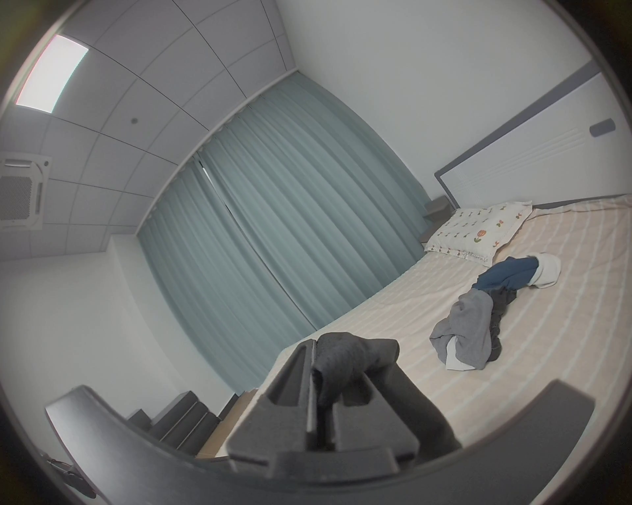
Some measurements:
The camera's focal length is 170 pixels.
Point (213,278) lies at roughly 174.9cm from the camera.
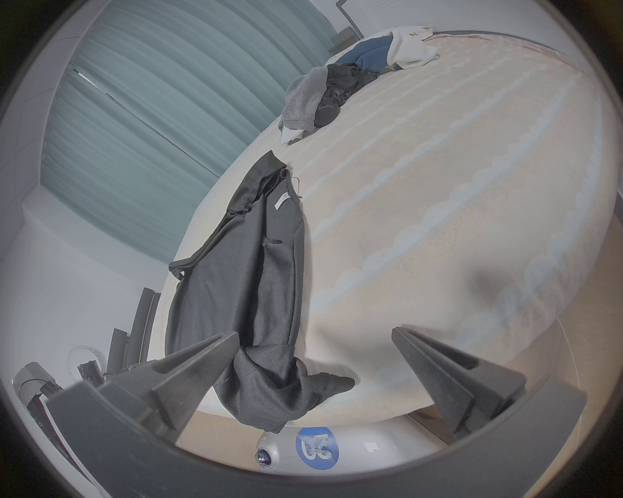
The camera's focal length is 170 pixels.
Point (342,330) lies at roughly 11.6cm from the camera.
